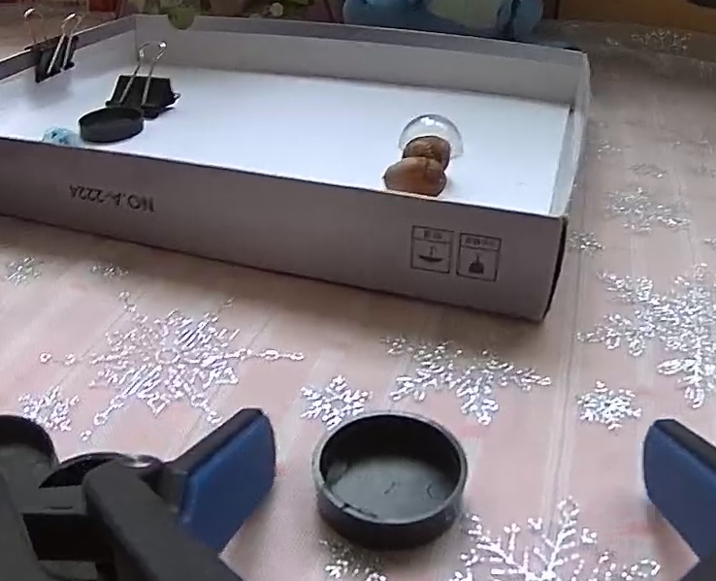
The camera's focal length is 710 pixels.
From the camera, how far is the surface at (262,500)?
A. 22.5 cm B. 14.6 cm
B.
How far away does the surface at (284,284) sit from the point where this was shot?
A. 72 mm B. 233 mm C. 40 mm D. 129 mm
B.
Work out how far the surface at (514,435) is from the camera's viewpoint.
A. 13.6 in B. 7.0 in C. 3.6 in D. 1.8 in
B.
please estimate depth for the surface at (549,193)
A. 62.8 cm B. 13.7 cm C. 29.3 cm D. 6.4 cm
C.
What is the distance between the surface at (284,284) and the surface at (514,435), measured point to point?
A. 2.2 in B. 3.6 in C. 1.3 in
B.
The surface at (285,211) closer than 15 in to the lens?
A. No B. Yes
B.
